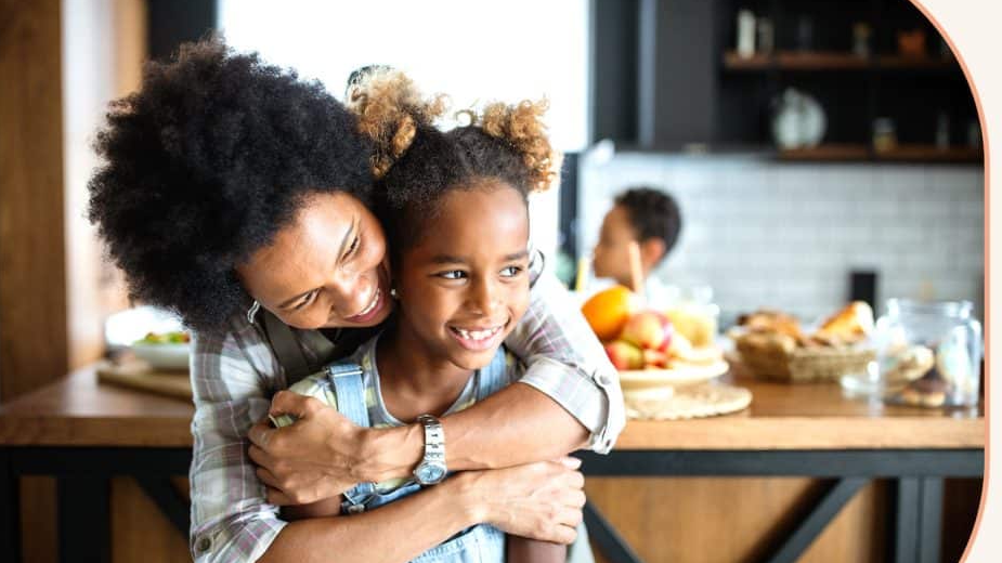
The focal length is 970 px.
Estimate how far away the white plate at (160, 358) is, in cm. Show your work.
Endpoints: (132, 353), (190, 354)
True span ≈ 9.2 cm
Span in pixels = √((190 - 132)² + (354 - 353)²) = 58 px
Depth = focal length · true span / span in pixels = 970 · 9.2 / 58 = 153.9 cm
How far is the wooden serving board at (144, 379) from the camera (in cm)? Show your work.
Endpoints: (96, 368), (191, 389)
True span ≈ 14.8 cm
Span in pixels = √((191 - 96)² + (389 - 368)²) = 97 px
Depth = focal length · true span / span in pixels = 970 · 14.8 / 97 = 148.0 cm
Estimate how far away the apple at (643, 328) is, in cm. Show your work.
Endpoints: (620, 333), (673, 333)
True span ≈ 7.1 cm
Span in pixels = 673 - 620 = 53 px
Depth = focal length · true span / span in pixels = 970 · 7.1 / 53 = 129.9 cm
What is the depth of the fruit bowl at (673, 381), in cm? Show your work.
Endpoints: (620, 384), (728, 370)
True span ≈ 14.1 cm
Span in pixels = √((728 - 620)² + (384 - 370)²) = 109 px
Depth = focal length · true span / span in pixels = 970 · 14.1 / 109 = 125.5 cm
